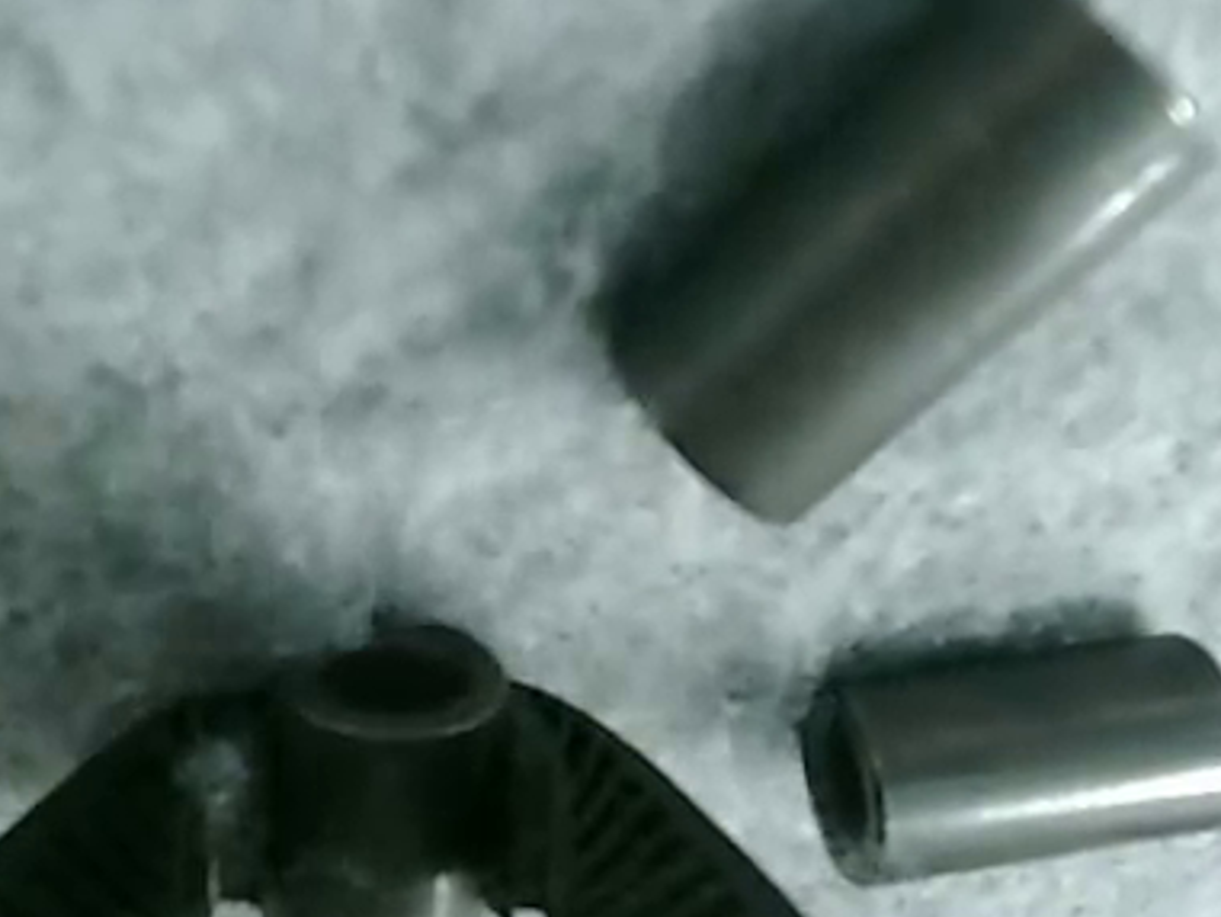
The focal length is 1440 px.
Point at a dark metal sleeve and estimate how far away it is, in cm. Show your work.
Pixel: (972, 764)
Opposite edges: (1013, 655), (1046, 855)
Size in the image = sqrt((1046 - 1013)**2 + (855 - 655)**2) = 203 px
True size ~ 1.7 cm
Depth = focal length * true size / size in the image = 1440 * 1.7 / 203 = 12.1 cm
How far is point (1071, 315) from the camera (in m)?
0.108
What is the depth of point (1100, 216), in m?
0.083
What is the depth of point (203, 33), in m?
0.083
